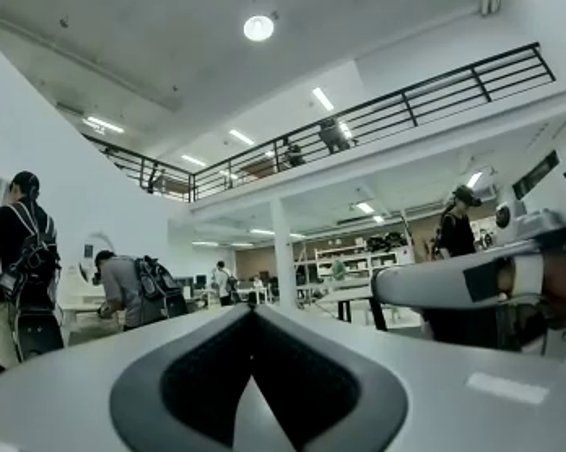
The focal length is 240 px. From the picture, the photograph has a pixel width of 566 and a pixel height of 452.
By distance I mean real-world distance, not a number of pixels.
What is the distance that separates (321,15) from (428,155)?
11.560ft

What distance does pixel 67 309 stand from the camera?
163.4 cm

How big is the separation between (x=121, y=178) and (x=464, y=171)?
6.215 m

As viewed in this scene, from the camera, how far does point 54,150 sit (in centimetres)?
185.6

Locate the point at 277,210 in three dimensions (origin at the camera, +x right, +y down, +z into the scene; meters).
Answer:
(-0.097, -0.271, 4.338)

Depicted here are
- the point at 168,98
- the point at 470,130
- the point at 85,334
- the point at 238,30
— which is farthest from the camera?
the point at 168,98

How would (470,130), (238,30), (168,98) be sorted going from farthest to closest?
(168,98)
(238,30)
(470,130)

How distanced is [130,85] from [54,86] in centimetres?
209.5

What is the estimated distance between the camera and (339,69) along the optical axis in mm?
4715

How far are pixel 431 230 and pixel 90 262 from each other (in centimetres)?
882.6

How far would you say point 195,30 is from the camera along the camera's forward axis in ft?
12.373

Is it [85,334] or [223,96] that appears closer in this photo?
[85,334]

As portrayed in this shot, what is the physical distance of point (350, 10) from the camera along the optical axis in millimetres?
3784

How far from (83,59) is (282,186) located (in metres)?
5.261

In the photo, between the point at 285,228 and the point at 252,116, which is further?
the point at 252,116

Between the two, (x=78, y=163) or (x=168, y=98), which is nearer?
(x=78, y=163)

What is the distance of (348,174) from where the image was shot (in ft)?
12.254

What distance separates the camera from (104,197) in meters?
2.427

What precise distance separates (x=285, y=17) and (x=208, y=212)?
4.381 metres

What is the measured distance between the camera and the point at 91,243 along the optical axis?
2214mm

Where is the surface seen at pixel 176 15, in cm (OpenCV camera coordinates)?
(-193.3, -399.7, 336.7)

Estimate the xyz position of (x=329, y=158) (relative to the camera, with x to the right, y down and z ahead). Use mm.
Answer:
(748, -1052, 3799)

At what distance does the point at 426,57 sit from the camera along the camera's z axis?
3.481 m
